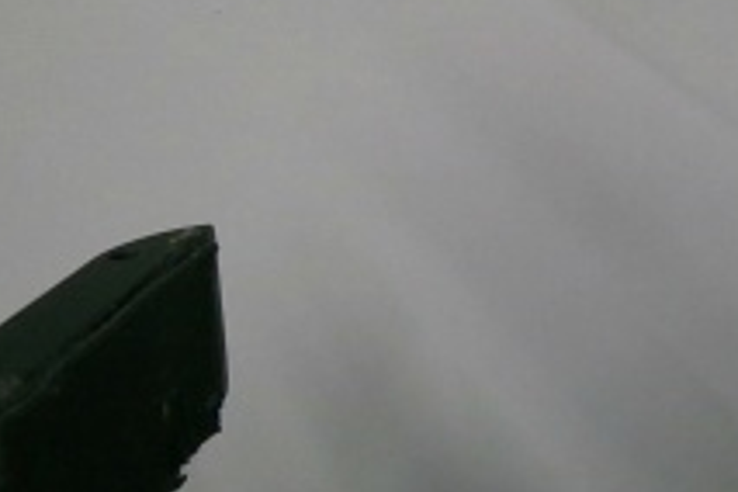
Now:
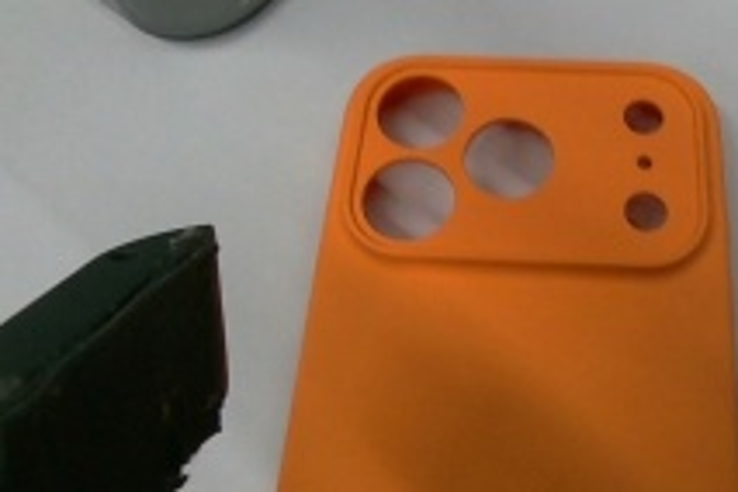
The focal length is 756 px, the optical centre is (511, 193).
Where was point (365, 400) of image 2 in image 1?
out of view
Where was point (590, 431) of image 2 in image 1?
out of view
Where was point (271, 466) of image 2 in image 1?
out of view
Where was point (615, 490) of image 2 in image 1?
out of view
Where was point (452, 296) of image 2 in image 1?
out of view
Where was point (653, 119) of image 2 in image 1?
out of view
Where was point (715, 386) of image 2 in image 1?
out of view
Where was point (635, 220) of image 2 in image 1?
out of view
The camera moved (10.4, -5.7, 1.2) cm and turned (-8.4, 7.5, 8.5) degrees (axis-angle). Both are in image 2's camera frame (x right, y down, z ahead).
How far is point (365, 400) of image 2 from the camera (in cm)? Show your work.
Same point in image 1: out of view, so can't triangulate
Estimated depth ≈ 12.6 cm
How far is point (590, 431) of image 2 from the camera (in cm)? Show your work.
Same point in image 1: out of view, so can't triangulate
Estimated depth ≈ 12.2 cm
